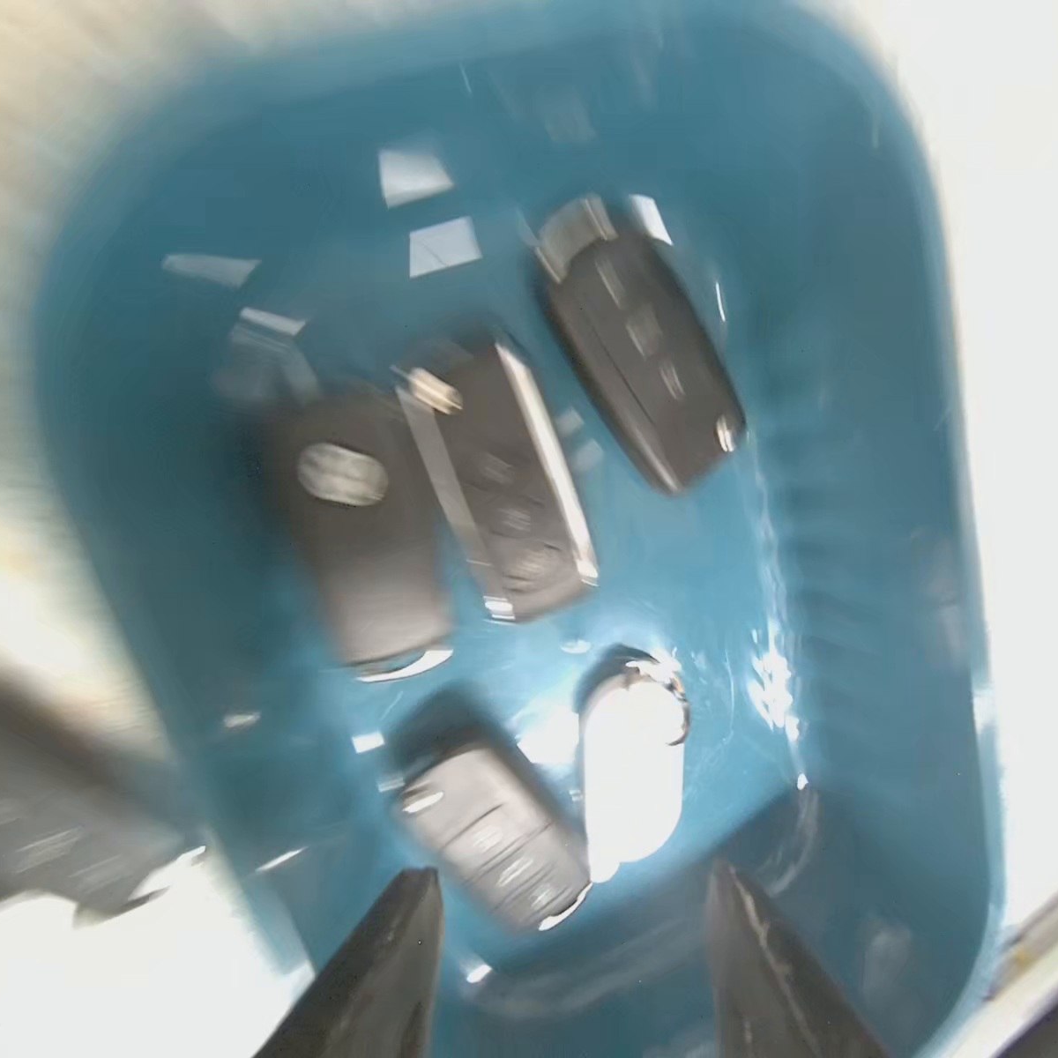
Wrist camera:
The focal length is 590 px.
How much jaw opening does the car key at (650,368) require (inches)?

About 1.4 in.

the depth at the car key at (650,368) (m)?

About 0.152 m.

